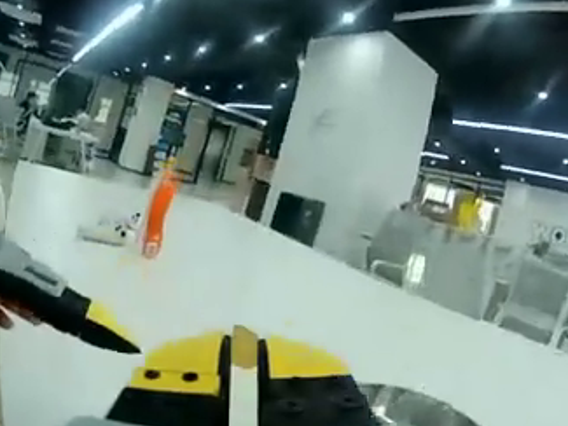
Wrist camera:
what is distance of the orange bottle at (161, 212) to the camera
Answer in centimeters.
83.3
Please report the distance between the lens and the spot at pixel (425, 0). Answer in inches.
107.7
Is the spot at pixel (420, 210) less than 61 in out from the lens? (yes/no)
No
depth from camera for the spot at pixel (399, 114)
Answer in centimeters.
346.2
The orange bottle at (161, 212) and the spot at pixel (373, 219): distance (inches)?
111.9
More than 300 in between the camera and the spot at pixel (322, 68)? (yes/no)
No
